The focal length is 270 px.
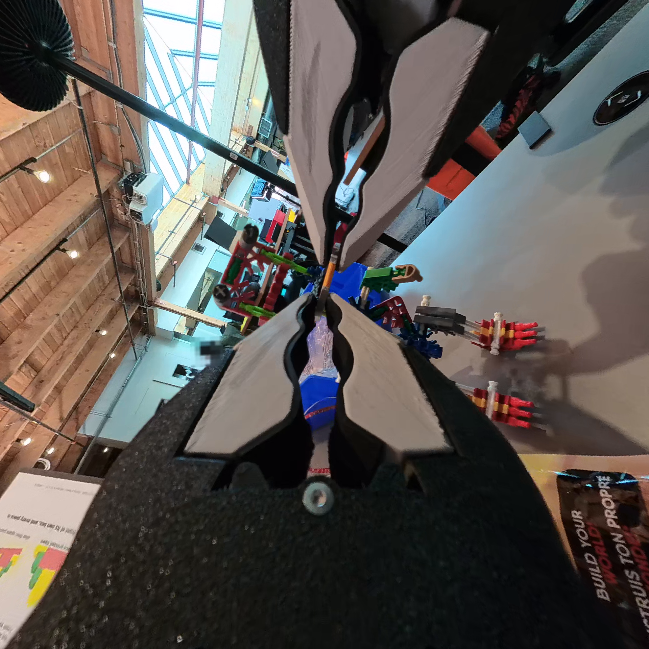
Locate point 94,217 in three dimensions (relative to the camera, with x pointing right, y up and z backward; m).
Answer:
(-3.672, 1.713, -4.346)

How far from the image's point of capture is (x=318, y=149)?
11.1cm

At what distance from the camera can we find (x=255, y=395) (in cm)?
7.7

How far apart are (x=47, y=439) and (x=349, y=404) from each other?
7.229 metres

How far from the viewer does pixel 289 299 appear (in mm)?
3026

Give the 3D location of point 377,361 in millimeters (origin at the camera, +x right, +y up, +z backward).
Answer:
(17, -12, -89)

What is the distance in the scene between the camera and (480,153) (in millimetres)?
1255

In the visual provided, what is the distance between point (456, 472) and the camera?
0.194 feet

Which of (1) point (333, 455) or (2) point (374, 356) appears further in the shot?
(1) point (333, 455)

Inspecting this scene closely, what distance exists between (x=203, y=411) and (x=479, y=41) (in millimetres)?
134

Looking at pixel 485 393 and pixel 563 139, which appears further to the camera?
pixel 563 139

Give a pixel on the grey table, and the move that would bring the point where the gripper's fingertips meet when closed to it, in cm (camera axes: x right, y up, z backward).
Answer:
[526,228], offset (17.6, 6.8, -8.6)

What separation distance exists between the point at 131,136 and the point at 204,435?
526.9cm

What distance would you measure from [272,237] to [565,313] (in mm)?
2645

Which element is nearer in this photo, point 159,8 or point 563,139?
point 563,139

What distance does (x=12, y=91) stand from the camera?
961 mm

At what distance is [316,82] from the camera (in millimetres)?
98

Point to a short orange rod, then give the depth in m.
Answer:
[328, 277], 0.144 m

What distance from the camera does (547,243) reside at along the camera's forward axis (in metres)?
0.215
